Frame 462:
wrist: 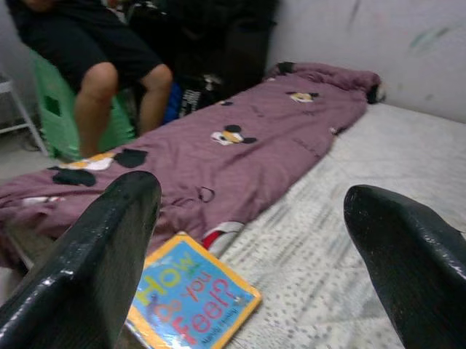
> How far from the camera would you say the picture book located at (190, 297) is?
Around 453 mm.
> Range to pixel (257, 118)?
Around 1020 mm.
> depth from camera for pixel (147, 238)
Around 94 mm.
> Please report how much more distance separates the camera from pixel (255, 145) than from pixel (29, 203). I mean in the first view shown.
Around 303 mm.
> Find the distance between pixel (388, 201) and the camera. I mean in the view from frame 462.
Around 80 mm.
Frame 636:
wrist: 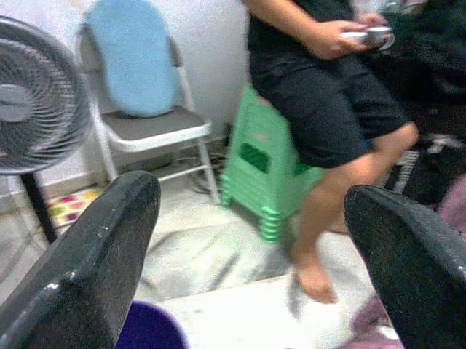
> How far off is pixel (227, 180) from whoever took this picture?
Around 1219 mm.
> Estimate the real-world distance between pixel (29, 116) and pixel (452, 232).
Around 615 mm.
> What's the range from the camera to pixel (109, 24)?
Around 1043 mm.
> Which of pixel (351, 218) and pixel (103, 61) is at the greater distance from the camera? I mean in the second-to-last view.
Pixel (103, 61).
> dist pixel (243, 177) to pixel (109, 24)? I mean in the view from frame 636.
Around 734 mm.
